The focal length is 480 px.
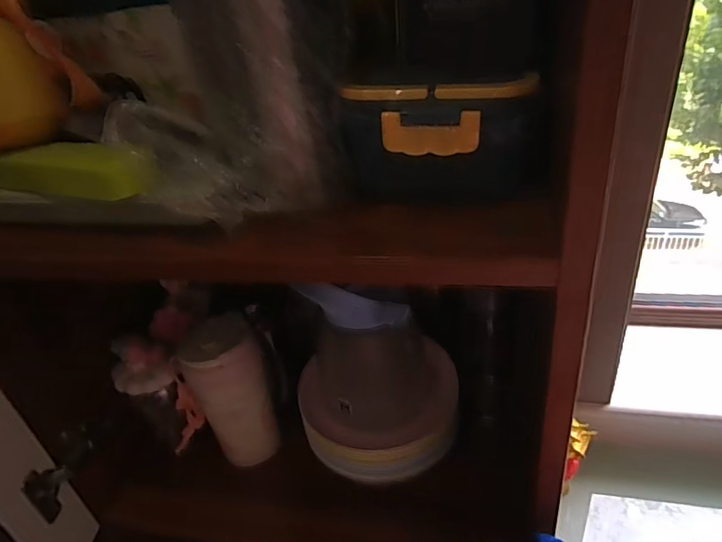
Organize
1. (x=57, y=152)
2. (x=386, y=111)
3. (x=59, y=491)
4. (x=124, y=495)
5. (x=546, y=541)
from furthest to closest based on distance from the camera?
(x=124, y=495) → (x=59, y=491) → (x=57, y=152) → (x=546, y=541) → (x=386, y=111)

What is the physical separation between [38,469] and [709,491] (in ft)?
6.248

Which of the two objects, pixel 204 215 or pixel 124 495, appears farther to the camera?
pixel 124 495

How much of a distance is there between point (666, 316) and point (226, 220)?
1.170 metres

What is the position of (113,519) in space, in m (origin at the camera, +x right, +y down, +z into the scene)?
(-0.296, 0.296, 0.579)

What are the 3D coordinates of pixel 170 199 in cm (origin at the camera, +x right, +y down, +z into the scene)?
(-12.5, -4.7, 31.6)

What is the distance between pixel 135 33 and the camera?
0.367 metres

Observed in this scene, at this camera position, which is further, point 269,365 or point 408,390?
point 269,365

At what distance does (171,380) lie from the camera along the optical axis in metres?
0.552

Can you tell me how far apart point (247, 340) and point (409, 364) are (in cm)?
17.4

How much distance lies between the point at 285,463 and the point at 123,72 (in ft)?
1.582

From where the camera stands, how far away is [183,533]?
623 mm

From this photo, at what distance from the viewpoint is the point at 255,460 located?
0.567 metres

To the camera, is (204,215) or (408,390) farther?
(408,390)

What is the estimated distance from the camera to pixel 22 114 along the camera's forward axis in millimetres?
364

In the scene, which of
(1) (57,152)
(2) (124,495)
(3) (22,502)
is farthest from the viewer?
(2) (124,495)

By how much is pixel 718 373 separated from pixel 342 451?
1118 mm

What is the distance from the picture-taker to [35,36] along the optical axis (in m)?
0.327

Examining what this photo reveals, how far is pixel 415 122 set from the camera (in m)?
0.290

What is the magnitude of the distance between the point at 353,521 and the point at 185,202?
1.698 feet

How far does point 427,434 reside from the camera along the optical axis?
0.502m

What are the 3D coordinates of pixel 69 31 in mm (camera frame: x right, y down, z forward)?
(-224, -185, 373)

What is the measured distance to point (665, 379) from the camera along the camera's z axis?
126.1cm
